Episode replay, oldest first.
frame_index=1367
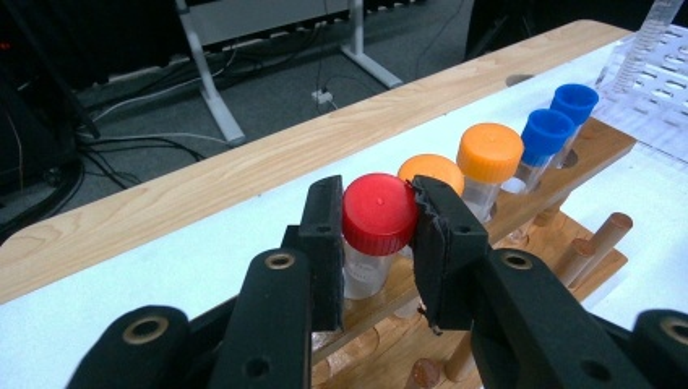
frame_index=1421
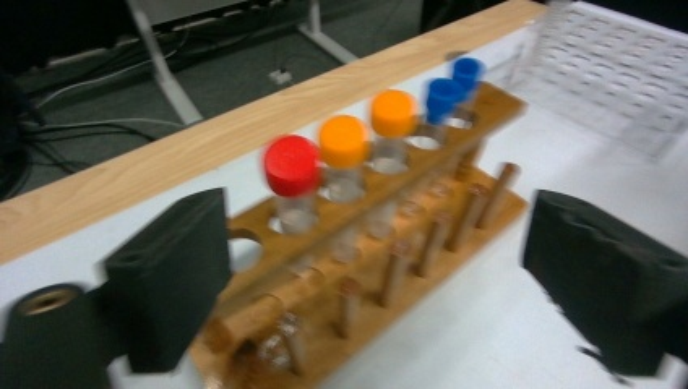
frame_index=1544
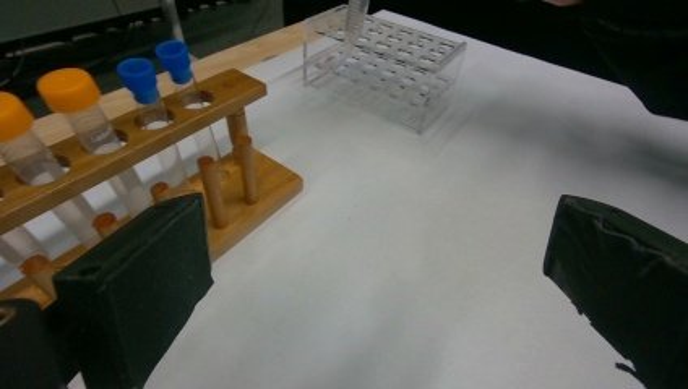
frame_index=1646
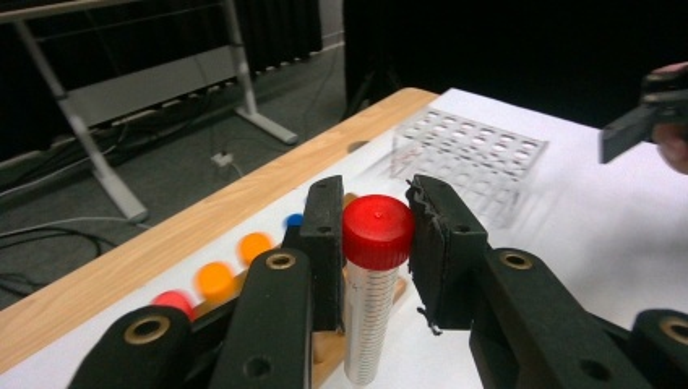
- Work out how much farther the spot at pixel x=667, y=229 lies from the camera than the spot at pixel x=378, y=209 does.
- 28 centimetres
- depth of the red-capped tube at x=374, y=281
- 10 centimetres
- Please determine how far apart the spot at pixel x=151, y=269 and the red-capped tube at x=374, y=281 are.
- 36 centimetres
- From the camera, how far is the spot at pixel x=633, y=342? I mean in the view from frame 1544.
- 6 centimetres
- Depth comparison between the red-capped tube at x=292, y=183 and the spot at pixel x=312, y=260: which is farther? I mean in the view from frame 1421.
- the spot at pixel x=312, y=260
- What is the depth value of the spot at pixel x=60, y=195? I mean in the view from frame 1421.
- 31 centimetres
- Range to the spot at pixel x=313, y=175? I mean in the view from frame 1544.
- 31 centimetres
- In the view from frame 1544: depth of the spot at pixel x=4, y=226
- 15 centimetres
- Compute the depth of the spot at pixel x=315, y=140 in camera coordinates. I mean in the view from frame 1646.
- 58 centimetres
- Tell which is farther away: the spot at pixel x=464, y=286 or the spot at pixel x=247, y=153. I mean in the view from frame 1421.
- the spot at pixel x=247, y=153
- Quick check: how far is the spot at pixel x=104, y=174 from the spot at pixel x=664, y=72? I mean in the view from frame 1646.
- 173 centimetres
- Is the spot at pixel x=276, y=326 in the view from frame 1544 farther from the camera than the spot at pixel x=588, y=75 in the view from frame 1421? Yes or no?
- no
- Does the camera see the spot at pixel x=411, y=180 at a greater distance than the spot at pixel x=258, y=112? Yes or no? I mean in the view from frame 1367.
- no
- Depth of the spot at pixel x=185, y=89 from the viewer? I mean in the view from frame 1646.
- 163 centimetres
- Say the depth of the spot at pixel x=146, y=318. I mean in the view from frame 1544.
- 6 centimetres
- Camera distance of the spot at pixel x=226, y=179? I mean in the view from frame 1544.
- 28 centimetres
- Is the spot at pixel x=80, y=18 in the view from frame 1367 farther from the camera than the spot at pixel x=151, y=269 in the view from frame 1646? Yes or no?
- yes
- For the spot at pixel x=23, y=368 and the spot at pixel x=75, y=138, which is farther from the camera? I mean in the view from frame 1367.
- the spot at pixel x=75, y=138
